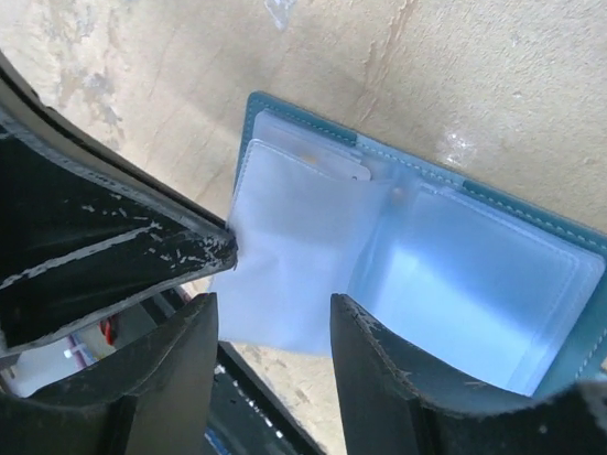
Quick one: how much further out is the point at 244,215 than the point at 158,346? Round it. Close to 8cm.
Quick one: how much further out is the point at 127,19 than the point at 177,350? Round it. Close to 16cm.
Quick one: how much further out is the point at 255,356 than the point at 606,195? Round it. Close to 13cm.
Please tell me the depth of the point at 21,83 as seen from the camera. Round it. Estimated at 13cm.
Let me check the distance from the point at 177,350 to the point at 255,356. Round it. About 18cm apart.
